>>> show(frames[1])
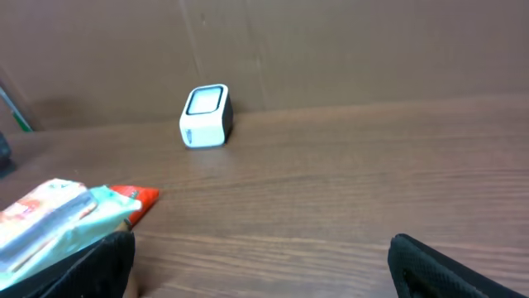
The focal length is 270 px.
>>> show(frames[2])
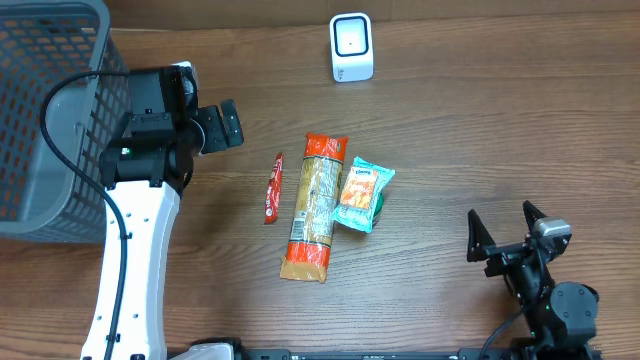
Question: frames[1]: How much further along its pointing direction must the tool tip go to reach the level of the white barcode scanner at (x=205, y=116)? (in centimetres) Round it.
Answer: Around 42 cm

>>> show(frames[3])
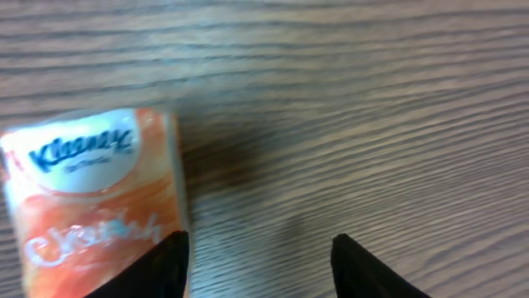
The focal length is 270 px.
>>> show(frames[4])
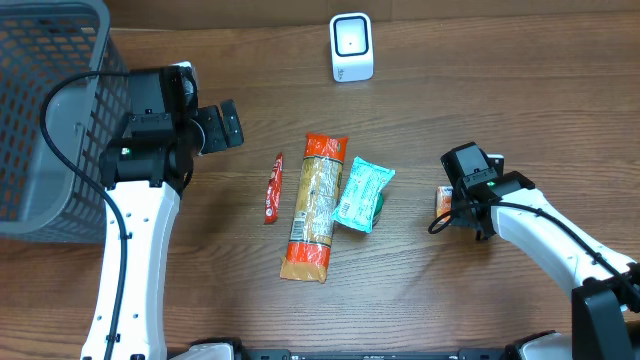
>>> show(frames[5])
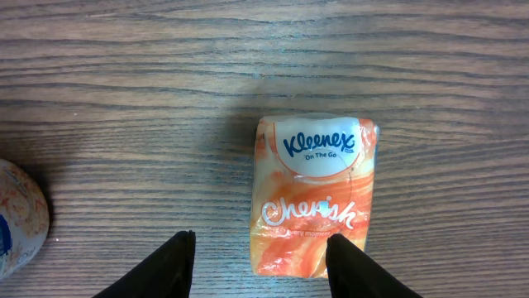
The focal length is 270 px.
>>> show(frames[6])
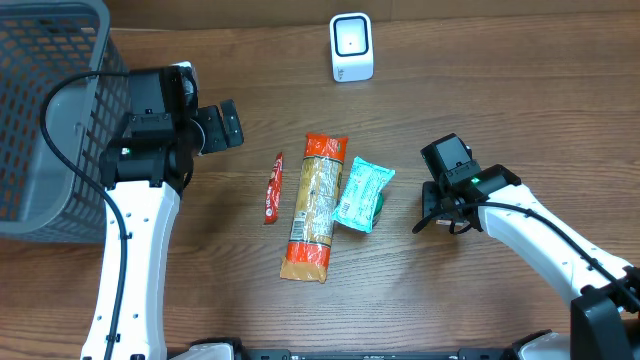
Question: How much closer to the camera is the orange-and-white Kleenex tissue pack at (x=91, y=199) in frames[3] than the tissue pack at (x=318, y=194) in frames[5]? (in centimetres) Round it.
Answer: 3 cm

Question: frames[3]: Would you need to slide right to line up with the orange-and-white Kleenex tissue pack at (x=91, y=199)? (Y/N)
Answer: N

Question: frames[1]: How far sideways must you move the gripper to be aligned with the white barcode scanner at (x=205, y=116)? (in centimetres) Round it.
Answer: 11 cm left

